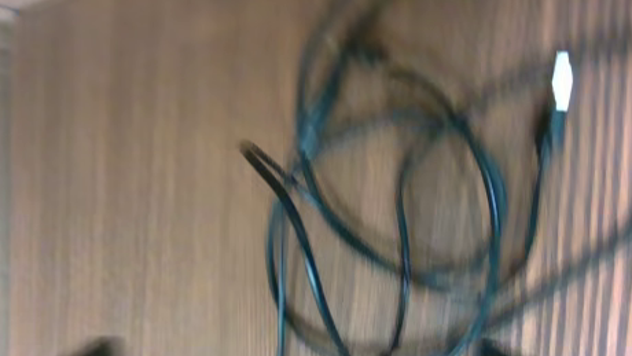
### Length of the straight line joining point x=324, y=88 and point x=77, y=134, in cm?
26.1 cm.

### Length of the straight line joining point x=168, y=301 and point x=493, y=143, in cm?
23.8 cm.

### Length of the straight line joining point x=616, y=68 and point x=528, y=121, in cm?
3.4 cm.

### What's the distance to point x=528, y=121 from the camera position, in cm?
18.3 cm.

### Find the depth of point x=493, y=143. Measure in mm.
190 mm.

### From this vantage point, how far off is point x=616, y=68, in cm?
16.8 cm.

